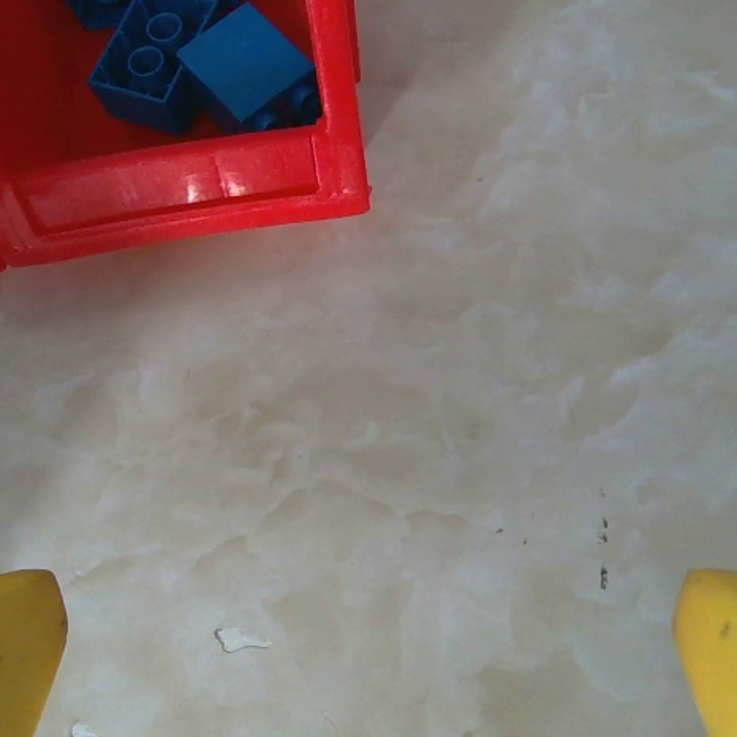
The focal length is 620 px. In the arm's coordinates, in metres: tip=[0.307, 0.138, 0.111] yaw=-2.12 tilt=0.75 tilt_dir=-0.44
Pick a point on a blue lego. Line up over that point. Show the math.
Blue lego: pixel (257, 83)
Spot straight below the gripper: (401, 579)
Offset right in the image: about -0.044 m
Offset up in the image: about 0.157 m
Image right, in the arm's axes = (cos(yaw), sin(yaw)) = (cos(-2.12), sin(-2.12)) = (-0.522, -0.853)
Image up, in the arm's axes = (-sin(yaw), cos(yaw)) = (0.853, -0.522)
Move = offset right * image right + offset up * image up = -0.044 * (-0.522, -0.853) + 0.157 * (0.853, -0.522) = (0.157, -0.044) m
Goal = tip + move = (0.307, 0.138) + (0.157, -0.044) = (0.464, 0.094) m
Distance to move = sqrt(0.157^2 + (-0.044)^2) = 0.163 m
Lined up already (within 0.02 m)? 0.163 >= 0.02, so no
